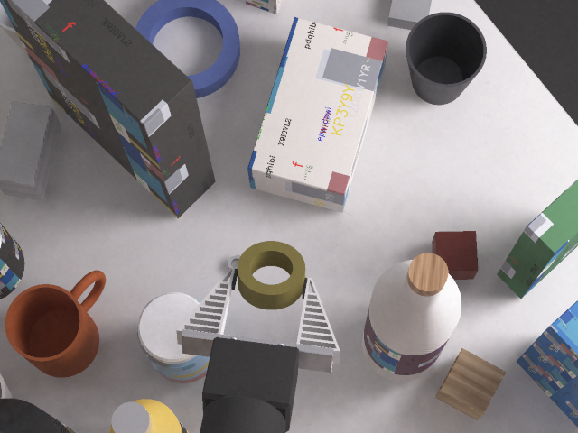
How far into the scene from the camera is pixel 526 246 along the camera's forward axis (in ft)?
3.805

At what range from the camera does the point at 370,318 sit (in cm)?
112.3

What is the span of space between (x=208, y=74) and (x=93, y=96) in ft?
0.722

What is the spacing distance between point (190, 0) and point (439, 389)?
1.543 ft

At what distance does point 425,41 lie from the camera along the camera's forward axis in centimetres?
132.1

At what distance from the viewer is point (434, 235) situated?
1275mm

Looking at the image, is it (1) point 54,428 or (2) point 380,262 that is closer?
(1) point 54,428

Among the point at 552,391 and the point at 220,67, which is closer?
the point at 552,391

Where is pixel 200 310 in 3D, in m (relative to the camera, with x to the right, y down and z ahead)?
(-0.065, 0.069, 0.960)

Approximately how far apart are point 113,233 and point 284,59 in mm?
244

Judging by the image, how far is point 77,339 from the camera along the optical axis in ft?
3.886

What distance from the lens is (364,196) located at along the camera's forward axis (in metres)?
1.319

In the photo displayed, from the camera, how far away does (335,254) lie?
130.3 centimetres

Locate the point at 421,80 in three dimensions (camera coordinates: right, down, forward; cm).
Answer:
(12.9, -13.2, 127.5)

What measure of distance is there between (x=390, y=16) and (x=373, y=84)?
0.103 meters

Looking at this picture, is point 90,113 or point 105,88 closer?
point 105,88

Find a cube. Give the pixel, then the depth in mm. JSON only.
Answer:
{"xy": [457, 253], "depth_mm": 1262}

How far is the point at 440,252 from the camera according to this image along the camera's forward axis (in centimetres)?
126.2
